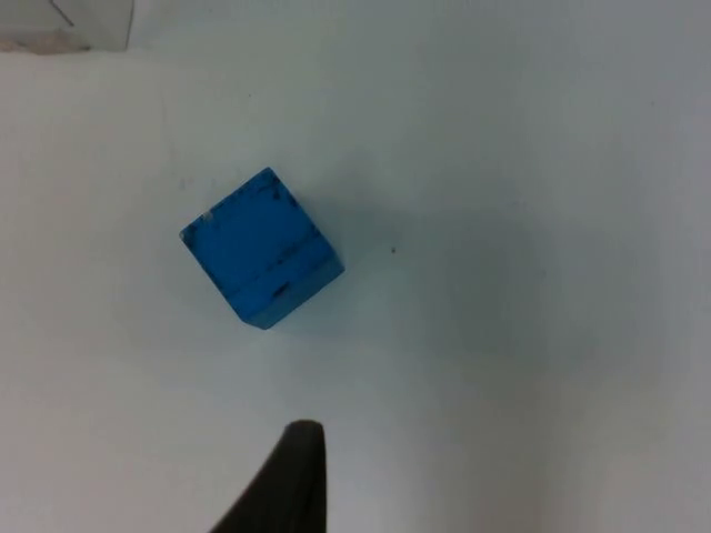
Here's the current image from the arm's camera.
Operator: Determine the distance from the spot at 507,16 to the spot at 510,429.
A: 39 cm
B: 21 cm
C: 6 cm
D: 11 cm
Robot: B
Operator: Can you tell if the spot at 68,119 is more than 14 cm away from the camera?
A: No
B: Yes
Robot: B
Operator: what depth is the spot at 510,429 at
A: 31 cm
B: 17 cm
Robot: A
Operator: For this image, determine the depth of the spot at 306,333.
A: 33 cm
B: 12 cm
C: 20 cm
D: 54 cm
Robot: A
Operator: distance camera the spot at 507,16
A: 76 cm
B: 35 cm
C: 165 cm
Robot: B
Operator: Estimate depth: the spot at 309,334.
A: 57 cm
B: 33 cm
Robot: B
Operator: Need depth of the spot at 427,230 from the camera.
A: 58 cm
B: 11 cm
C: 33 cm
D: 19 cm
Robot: C
